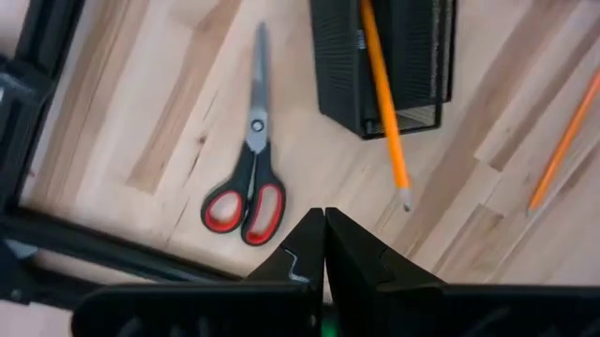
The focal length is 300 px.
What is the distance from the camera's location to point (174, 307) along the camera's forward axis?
0.112ft

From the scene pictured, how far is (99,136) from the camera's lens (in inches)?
9.47

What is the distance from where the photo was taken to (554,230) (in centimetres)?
37.6

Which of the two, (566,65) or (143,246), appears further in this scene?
(566,65)

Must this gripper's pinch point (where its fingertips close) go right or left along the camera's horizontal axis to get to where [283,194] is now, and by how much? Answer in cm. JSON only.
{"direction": "left", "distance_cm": 2.7}

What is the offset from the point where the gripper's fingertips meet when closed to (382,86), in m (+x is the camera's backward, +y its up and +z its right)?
(-0.080, 0.072, 0.041)

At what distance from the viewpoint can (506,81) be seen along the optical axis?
29.5cm

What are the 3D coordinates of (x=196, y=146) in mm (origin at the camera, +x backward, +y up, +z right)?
(-259, 21, -90)

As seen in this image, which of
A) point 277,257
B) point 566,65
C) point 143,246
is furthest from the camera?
point 566,65

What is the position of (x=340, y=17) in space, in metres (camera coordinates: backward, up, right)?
(-0.197, 0.101, 0.025)

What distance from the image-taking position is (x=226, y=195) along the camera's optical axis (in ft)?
0.910

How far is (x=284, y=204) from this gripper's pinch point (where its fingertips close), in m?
0.180

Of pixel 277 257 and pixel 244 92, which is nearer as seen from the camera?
pixel 277 257

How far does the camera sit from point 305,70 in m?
0.255

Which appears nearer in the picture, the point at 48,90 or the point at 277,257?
the point at 277,257

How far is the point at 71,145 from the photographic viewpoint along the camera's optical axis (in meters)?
0.239

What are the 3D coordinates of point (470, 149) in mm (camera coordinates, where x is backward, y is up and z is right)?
(-313, 23, 174)

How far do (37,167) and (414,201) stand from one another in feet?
1.121

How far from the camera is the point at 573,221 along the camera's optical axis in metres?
0.376

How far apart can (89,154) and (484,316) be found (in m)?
0.286

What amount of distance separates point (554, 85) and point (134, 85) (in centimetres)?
39.5

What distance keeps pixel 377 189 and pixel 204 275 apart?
18.7cm

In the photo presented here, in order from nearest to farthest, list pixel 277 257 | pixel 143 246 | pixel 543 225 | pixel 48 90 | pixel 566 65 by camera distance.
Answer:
pixel 277 257
pixel 48 90
pixel 143 246
pixel 566 65
pixel 543 225

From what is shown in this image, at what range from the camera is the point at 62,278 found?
0.880 ft

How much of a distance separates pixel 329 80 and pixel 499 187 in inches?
9.54

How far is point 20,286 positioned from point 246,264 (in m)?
0.188

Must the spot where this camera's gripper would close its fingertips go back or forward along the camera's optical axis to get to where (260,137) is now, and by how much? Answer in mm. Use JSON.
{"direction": "forward", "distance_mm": 153}
